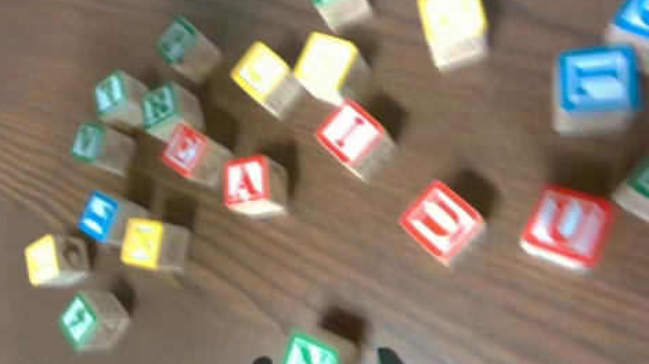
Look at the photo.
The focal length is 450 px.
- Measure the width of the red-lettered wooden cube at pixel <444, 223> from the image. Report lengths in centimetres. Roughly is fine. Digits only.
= 4
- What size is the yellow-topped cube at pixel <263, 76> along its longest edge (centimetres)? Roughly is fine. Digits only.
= 4
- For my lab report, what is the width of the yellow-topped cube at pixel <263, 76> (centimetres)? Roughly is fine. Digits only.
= 3
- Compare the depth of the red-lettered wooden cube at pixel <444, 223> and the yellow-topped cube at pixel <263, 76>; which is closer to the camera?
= red-lettered wooden cube
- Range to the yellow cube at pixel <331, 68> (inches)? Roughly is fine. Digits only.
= 10
